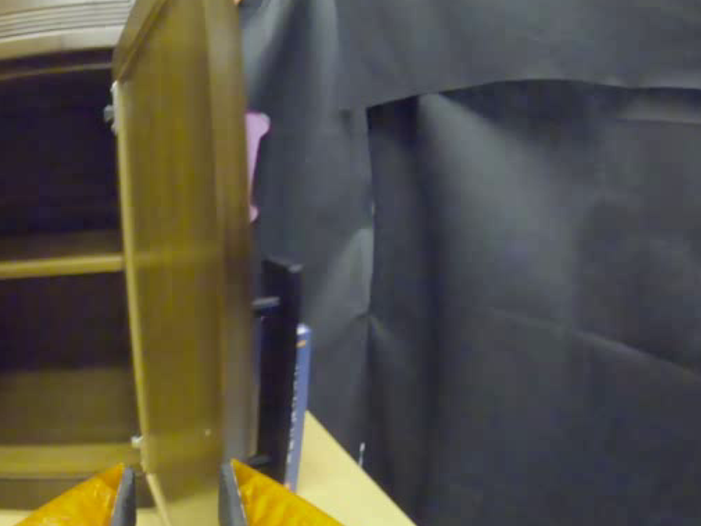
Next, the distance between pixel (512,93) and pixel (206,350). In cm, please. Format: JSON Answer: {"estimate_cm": 67.1}
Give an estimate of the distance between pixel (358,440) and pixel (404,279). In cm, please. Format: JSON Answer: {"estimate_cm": 60.5}
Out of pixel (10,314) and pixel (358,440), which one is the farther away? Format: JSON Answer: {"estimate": "pixel (358,440)"}
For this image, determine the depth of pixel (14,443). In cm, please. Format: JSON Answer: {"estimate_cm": 40.4}
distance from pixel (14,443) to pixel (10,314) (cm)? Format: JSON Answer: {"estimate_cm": 27.0}
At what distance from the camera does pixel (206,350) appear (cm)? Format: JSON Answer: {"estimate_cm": 17.3}
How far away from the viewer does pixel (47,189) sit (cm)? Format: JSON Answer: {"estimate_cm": 52.0}
